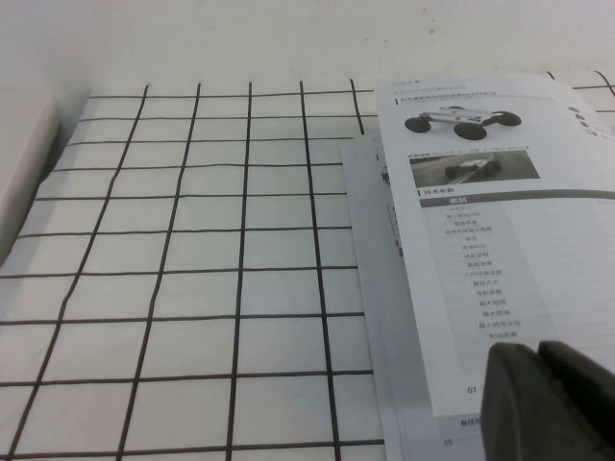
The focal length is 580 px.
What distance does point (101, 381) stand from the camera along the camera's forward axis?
308 millimetres

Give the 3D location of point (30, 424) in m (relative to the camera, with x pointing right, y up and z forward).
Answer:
(-0.135, -0.093, 0.290)

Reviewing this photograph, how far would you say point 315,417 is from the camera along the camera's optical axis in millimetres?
290

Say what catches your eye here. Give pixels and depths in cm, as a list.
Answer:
- white block (24, 154): 47.5 cm

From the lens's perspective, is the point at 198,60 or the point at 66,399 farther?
the point at 198,60

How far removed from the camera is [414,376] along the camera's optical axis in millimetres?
306

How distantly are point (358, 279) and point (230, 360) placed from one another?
9.7cm

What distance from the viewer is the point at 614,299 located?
0.957ft

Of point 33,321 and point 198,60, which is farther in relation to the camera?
point 198,60

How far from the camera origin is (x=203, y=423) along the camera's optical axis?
289mm

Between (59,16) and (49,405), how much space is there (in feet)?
1.20

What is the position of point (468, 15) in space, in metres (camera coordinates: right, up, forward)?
(0.153, 0.207, 0.544)

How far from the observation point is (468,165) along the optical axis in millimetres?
373

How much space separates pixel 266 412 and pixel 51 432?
0.345 feet

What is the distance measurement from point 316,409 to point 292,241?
13.1cm

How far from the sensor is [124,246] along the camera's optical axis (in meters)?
0.39

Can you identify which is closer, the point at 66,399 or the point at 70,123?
the point at 66,399

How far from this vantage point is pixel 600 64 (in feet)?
1.93
